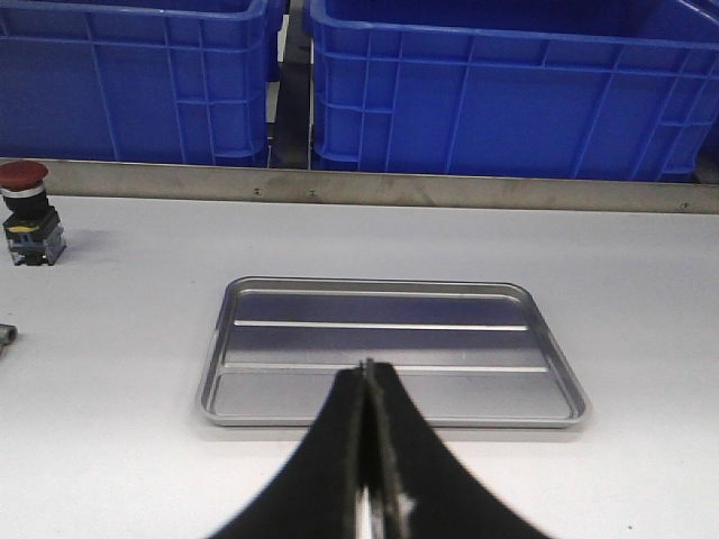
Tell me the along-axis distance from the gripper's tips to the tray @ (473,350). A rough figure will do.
24 centimetres.

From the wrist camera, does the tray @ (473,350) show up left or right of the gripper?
Right.

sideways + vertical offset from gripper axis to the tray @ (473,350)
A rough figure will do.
Right: 8 centimetres, down: 13 centimetres.

